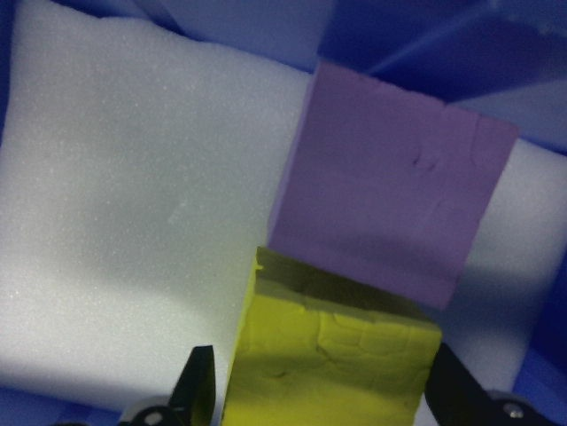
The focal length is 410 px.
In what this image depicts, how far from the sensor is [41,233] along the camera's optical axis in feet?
0.579

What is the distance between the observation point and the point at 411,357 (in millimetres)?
130

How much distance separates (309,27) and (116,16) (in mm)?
95

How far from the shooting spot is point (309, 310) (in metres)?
0.126

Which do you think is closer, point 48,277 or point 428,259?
point 428,259

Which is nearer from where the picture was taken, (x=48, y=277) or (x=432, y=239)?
(x=432, y=239)

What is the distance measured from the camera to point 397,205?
0.394 feet

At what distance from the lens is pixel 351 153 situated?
0.117 meters

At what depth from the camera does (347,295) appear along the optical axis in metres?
0.141

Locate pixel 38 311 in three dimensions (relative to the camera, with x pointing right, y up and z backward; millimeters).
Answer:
(-110, -44, -182)

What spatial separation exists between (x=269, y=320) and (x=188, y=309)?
70 mm

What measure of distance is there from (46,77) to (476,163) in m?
0.164

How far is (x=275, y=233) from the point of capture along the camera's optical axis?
0.120 metres

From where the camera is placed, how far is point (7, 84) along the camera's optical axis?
165 mm

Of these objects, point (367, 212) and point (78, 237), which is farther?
point (78, 237)

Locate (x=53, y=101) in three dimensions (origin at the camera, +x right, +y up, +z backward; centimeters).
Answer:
(-9.5, 4.6, -16.7)

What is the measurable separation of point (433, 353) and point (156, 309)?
0.118 meters

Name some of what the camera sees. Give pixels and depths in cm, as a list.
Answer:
- yellow block (332,374): 13.1 cm
- purple block (394,186): 11.9 cm
